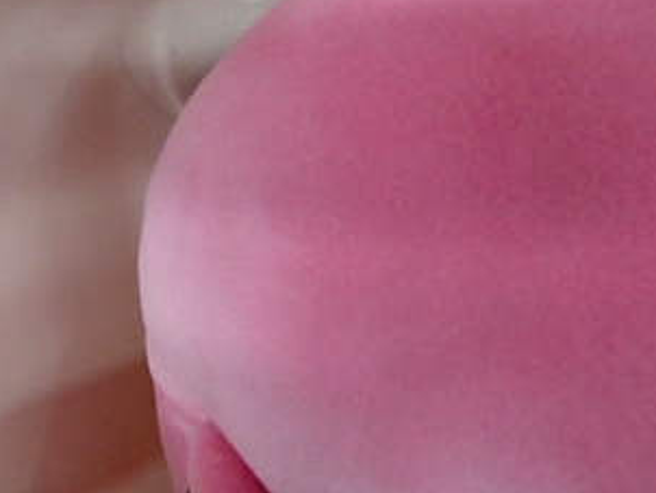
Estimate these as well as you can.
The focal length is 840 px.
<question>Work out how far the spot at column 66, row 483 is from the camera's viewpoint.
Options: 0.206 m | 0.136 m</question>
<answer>0.206 m</answer>
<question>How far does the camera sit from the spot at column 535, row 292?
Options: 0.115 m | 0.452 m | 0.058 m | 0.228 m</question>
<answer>0.115 m</answer>
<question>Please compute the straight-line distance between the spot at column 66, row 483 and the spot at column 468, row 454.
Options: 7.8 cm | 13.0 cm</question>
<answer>13.0 cm</answer>
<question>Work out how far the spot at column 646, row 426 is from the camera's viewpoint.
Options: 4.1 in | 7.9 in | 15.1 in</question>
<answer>4.1 in</answer>
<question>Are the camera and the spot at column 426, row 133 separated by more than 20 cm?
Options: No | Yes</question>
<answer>No</answer>
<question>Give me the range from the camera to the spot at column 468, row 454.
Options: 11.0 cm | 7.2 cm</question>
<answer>11.0 cm</answer>
